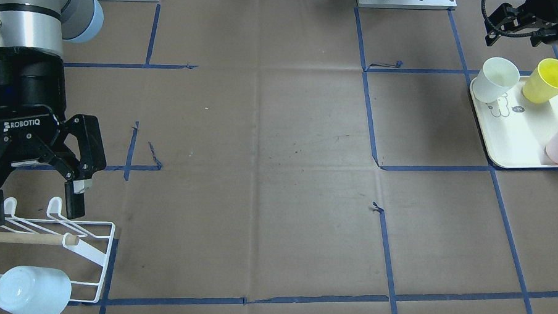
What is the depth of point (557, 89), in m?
0.907
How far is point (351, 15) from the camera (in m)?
1.064
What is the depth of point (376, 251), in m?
0.786
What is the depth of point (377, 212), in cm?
82.2
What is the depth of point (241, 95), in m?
0.937
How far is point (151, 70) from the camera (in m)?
0.955
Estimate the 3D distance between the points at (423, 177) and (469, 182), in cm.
9.1
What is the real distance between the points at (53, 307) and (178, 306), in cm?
19.1
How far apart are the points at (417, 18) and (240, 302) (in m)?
0.760
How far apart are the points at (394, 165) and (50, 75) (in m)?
0.648
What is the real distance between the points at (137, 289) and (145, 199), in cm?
15.6
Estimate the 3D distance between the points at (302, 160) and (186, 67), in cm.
33.5
